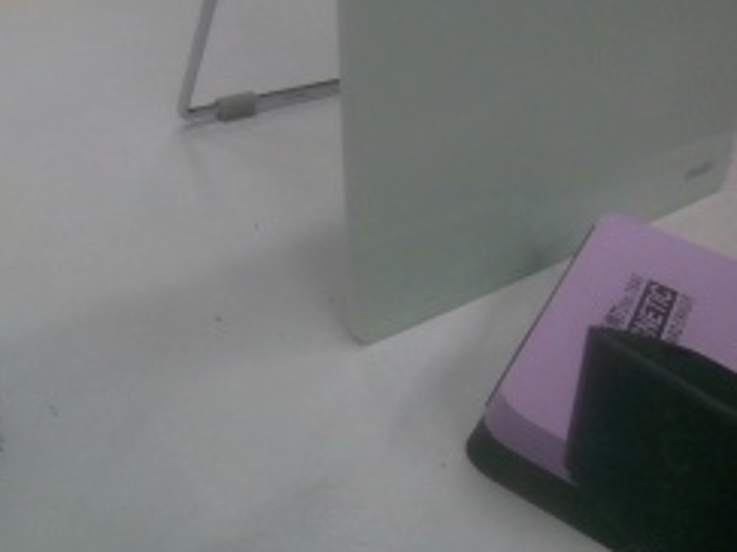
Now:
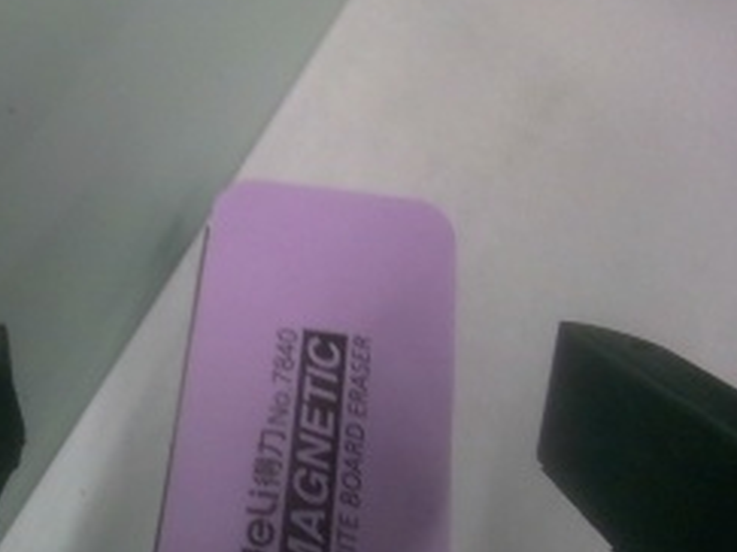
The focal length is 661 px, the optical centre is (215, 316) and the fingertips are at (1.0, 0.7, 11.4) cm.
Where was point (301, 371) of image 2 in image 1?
[644, 294]
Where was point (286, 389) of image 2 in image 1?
[632, 297]
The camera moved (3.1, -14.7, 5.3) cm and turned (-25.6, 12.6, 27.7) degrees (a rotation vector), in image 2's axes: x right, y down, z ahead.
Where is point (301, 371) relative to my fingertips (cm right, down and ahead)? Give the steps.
In image 1: (644, 294)
Lens distortion: small
With the camera's turn undone = (644, 294) rotated by (25.6, -12.6, -27.7) degrees = (387, -187)
Parallax in y = -187 - 371 = -558 px
Pixels from centre = -187 - 316 = -503 px
Depth = (focal length * move down - pixels from centre * move ahead) / parallax = (661 * (-14.7) - (-503) * 5.3) / (-558) = (-9716.7 - (-2665.9)) / (-558) = -7050.8 / (-558) = 12.6 cm
Right of the camera = (x - centre x) * depth / focal length = (301 - 215) * 12.6 / 661 = 1.6 cm
Down from the camera = (y - centre y) * depth / focal length = (371 - 316) * 12.6 / 661 = 1.0 cm
Offset = (right, down, depth) - fingertips = (1.6, 1.0, 12.6) - (1.0, 0.7, 11.4) = (0.6, 0.3, 1.2) cm
Between the fingers? maybe
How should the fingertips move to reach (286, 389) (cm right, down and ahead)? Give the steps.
In image 1: (632, 297)
Lens distortion: small
With the camera's turn undone = (632, 297) rotated by (25.6, -12.6, -27.7) degrees = (377, -178)
Parallax in y = -178 - 389 = -567 px
Pixels from centre = -178 - 316 = -494 px
Depth = (focal length * move down - pixels from centre * move ahead) / parallax = (661 * (-14.7) - (-494) * 5.3) / (-567) = (-9716.7 - (-2618.2)) / (-567) = -7098.5 / (-567) = 12.5 cm
Right of the camera = (x - centre x) * depth / focal length = (286 - 215) * 12.5 / 661 = 1.3 cm
Down from the camera = (y - centre y) * depth / focal length = (389 - 316) * 12.5 / 661 = 1.4 cm
Offset = (right, down, depth) - fingertips = (1.3, 1.4, 12.5) - (1.0, 0.7, 11.4) = (0.3, 0.7, 1.1) cm
Between the fingers? maybe
